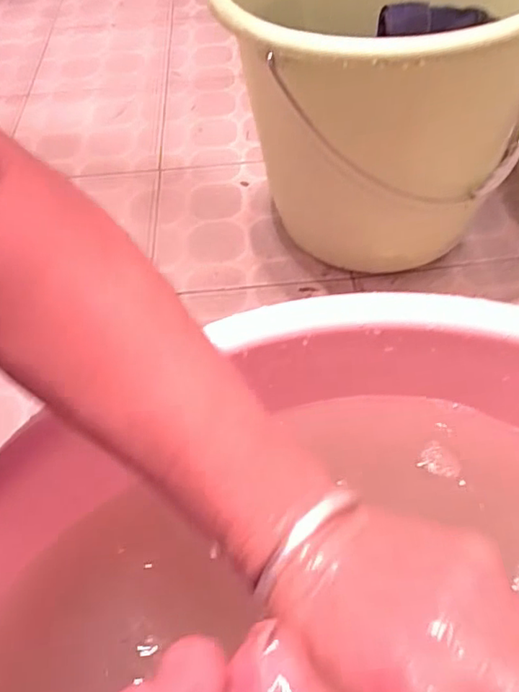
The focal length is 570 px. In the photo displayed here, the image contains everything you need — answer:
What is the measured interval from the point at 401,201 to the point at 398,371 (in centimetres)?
20.6

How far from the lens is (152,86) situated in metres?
0.961

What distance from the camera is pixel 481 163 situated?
0.543 m

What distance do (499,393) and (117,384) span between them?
0.270 meters

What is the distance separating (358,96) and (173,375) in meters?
0.323

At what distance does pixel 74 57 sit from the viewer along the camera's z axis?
41.06 inches

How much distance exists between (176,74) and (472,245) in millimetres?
619

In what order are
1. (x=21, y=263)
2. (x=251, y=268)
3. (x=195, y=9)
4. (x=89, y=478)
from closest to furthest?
(x=21, y=263) → (x=89, y=478) → (x=251, y=268) → (x=195, y=9)

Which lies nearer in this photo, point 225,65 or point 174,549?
point 174,549

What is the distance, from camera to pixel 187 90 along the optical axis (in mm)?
949

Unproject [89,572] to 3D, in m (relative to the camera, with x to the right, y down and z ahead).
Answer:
(-0.106, 0.140, 0.365)

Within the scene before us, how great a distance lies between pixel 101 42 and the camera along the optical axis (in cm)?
105.9

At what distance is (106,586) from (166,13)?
45.27 inches

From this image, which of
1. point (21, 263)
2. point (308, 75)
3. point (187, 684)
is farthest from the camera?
point (308, 75)

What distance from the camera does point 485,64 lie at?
0.422 m

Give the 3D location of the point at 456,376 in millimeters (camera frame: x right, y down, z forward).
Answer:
(136, 21, 398)

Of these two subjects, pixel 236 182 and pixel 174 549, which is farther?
pixel 236 182

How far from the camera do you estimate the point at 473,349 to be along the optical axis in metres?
0.378

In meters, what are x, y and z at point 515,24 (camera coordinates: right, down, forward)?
(0.188, -0.237, 0.407)

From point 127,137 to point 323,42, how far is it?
0.530 metres

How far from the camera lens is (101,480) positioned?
0.364 metres

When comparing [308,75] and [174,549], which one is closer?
[174,549]

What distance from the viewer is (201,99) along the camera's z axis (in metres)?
0.926
